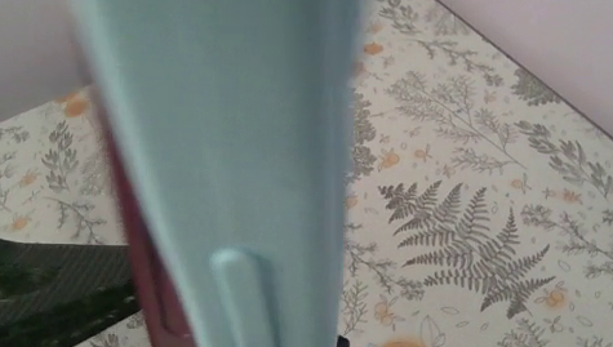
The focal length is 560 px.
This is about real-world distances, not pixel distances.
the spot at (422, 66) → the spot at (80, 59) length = 42.0 cm
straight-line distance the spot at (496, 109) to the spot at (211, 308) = 50.7 cm
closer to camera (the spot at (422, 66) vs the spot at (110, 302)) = the spot at (110, 302)
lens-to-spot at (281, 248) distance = 5.4 cm
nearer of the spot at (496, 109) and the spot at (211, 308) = the spot at (211, 308)
